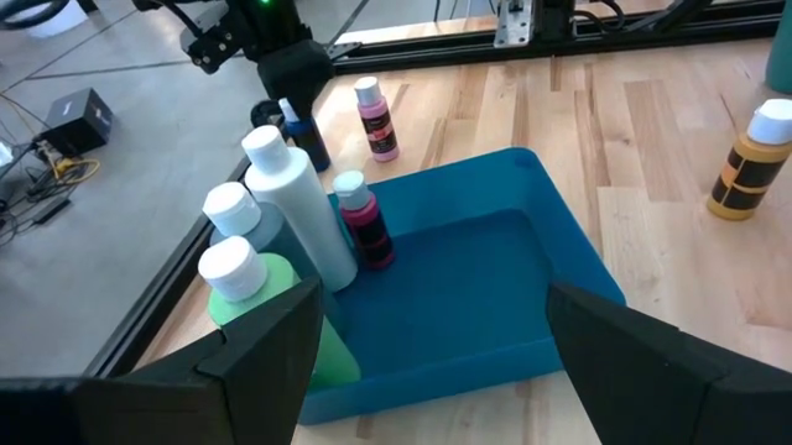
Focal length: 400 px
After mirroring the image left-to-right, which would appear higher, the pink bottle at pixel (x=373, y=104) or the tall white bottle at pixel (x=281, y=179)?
The pink bottle.
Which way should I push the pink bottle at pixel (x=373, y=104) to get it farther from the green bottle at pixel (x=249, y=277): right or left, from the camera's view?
Right.
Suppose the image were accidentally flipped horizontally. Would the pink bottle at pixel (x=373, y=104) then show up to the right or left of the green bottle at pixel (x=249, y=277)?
Left.
